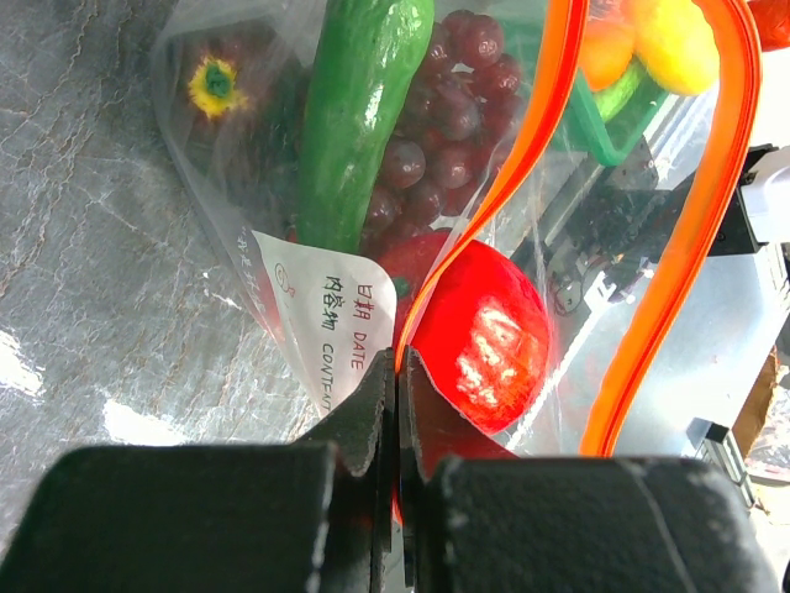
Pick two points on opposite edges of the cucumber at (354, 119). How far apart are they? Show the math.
Real size ≈ 3.1 cm
Opposite edges: (304, 108), (392, 128)
Size in pixels = √((392 - 304)² + (128 - 108)²) = 90 px
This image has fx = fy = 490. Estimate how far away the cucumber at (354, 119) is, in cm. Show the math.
Distance = focal length × real size / size in pixels = 490 × 3.1 / 90 = 16.9 cm
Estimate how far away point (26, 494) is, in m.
0.25
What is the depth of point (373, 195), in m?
0.18
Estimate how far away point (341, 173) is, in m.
0.16
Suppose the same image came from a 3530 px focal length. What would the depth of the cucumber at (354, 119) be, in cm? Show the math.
Distance = focal length × real size / size in pixels = 3530 × 3.1 / 90 = 121.6 cm
